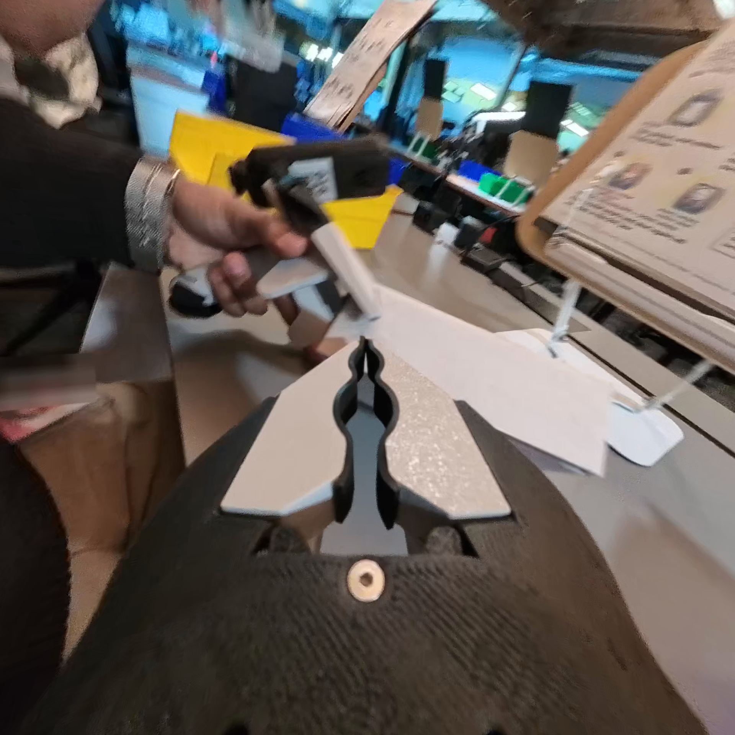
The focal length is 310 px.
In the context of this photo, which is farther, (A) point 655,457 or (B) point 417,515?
(A) point 655,457

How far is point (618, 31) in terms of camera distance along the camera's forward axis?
471.4 centimetres

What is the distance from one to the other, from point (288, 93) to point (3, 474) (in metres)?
1.107

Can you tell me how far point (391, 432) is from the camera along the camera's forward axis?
83 millimetres

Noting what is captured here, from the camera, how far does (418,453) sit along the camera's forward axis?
3.03 inches

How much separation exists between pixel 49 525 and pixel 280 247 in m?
0.215

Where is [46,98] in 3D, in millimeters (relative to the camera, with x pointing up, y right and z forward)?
(700, -835, 803)

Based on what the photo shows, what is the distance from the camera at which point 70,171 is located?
21.0 cm

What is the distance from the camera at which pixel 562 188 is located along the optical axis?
35.0 centimetres

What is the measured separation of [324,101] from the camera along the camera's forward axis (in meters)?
1.109

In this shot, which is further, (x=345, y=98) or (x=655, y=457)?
(x=345, y=98)

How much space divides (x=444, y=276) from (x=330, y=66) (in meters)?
5.726

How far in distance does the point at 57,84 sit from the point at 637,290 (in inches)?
53.80

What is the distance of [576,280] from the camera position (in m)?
0.333

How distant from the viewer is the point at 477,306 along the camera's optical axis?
0.516 metres

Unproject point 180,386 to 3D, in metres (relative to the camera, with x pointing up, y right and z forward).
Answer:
(-0.014, -0.136, 0.224)

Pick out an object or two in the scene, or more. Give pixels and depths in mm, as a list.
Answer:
- yellow bin [358, 218]: 493 mm
- white box [489, 381]: 164 mm
- stand [644, 198]: 295 mm

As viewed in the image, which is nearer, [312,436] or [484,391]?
[312,436]
